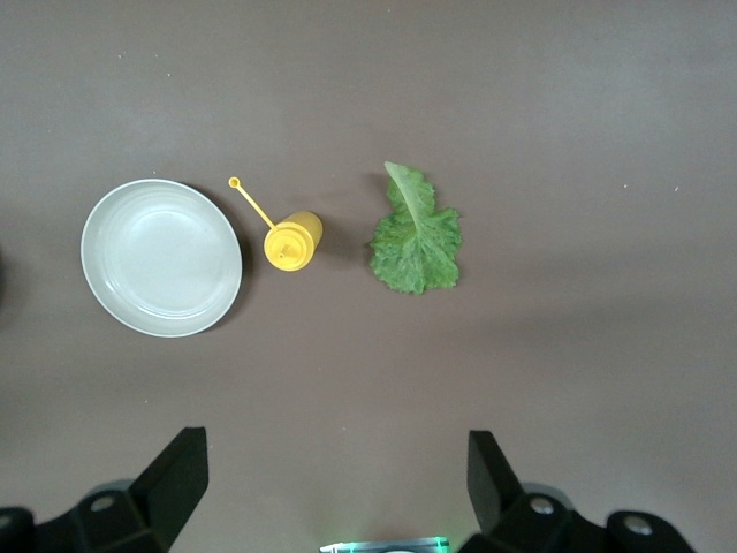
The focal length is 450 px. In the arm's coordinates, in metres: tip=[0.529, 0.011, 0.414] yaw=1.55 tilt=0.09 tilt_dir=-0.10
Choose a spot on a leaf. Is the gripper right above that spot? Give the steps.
Leaf: at (416, 242)
Going straight down, the gripper lands at: (361, 259)
Gap right in the picture ≈ 0.068 m
Gap up in the picture ≈ 0.024 m
Picture right, in the arm's axes = (cos(yaw), sin(yaw)) = (cos(1.55), sin(1.55)) = (0.021, 1.000)
Picture up, in the arm's axes = (-sin(yaw), cos(yaw)) = (-1.000, 0.021)
Move = gap right × picture right + gap up × picture up = 0.068 × (0.021, 1.000) + 0.024 × (-1.000, 0.021) = (-0.023, 0.069) m
New position = tip + move = (0.529, 0.011) + (-0.023, 0.069) = (0.506, 0.080) m
Distance to move = √((-0.023)² + 0.069²) = 0.073 m
Lined up (within 0.02 m)? 0.073 ≥ 0.02, so no
